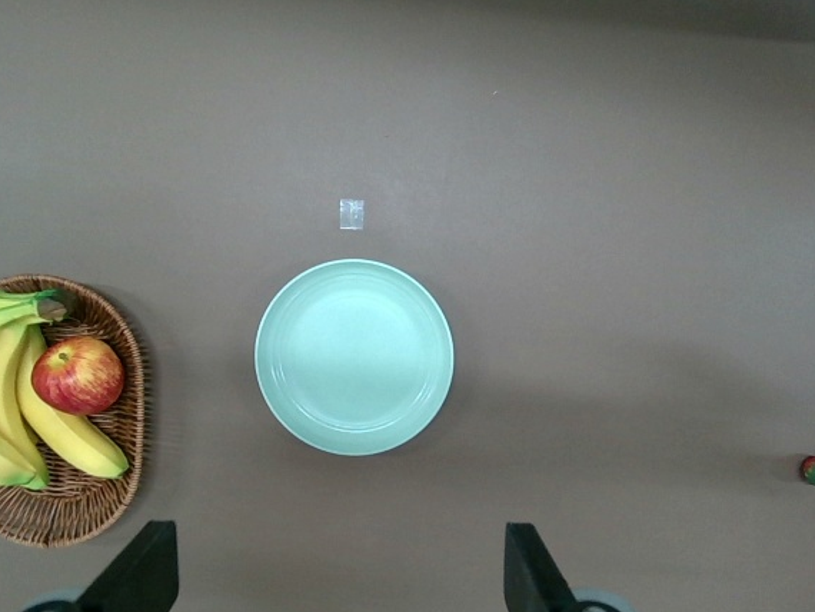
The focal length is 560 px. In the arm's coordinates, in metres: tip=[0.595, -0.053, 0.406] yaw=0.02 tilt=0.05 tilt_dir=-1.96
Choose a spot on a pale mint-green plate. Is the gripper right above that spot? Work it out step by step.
Pale mint-green plate: at (355, 339)
Spot straight below the gripper: (375, 334)
Gap right in the image ≈ -0.020 m
Gap up in the image ≈ -0.006 m
Image right, in the arm's axes = (cos(yaw), sin(yaw)) = (cos(0.02), sin(0.02)) = (1.000, 0.020)
Image up, in the arm's axes = (-sin(yaw), cos(yaw)) = (-0.020, 1.000)
Move = gap right × image right + gap up × image up = -0.020 × (1.000, 0.020) + (-0.006) × (-0.020, 1.000) = (-0.020, -0.006) m
Goal = tip + move = (0.595, -0.053) + (-0.020, -0.006) = (0.575, -0.059) m
Distance to move = √((-0.020)² + (-0.006)²) = 0.021 m
Lined up (within 0.02 m)? 0.021 ≥ 0.02, so no
